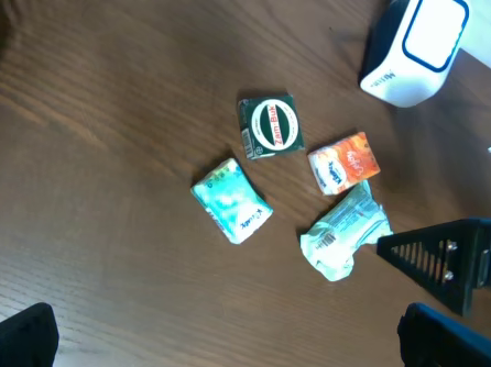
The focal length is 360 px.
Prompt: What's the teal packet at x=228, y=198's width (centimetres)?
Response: 5.0 centimetres

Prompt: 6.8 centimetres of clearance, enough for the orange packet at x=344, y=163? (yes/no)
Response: yes

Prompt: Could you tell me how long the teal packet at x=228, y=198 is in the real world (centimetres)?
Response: 7.6 centimetres

